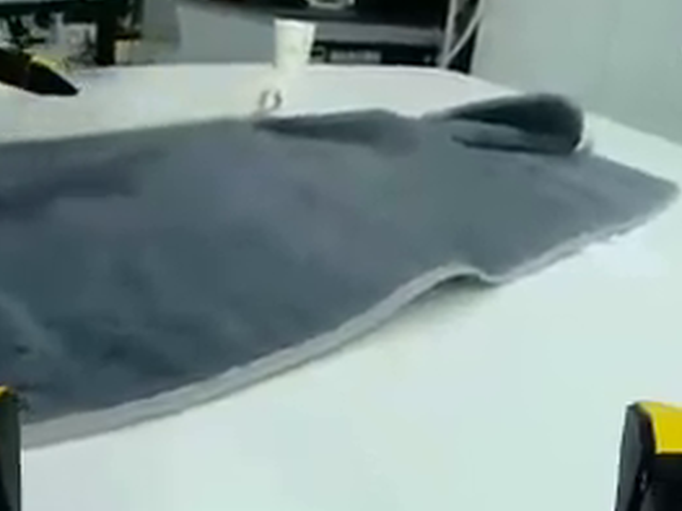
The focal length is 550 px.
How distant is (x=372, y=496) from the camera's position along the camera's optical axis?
0.18 meters

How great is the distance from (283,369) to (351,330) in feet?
0.13

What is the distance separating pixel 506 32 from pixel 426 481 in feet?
9.33

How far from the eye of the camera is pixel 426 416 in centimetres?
21.6

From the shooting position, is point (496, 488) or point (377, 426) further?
point (377, 426)

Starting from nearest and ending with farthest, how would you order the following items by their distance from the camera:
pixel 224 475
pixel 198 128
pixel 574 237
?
pixel 224 475 → pixel 574 237 → pixel 198 128

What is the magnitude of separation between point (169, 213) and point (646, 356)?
28.9 centimetres

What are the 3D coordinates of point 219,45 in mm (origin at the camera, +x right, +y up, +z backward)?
(-629, 1077, -2635)

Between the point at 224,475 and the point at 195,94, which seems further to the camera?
the point at 195,94

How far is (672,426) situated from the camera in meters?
0.09

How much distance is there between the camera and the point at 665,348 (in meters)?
0.27

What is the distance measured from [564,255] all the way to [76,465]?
12.90 inches

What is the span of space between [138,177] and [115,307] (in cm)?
15.4

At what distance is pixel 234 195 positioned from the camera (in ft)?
1.19

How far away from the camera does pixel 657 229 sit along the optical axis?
1.442 ft

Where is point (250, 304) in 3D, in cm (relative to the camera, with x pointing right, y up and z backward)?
(-4.2, -2.4, -25.6)

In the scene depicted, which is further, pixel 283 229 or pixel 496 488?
pixel 283 229

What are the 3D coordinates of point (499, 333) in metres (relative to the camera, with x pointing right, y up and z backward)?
(0.081, -0.042, -0.275)

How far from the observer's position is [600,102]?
243.8 centimetres

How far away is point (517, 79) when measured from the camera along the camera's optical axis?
266.0 centimetres

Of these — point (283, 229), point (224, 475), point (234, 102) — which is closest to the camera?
point (224, 475)

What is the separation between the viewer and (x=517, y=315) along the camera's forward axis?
0.962 feet

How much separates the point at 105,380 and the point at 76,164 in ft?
0.76
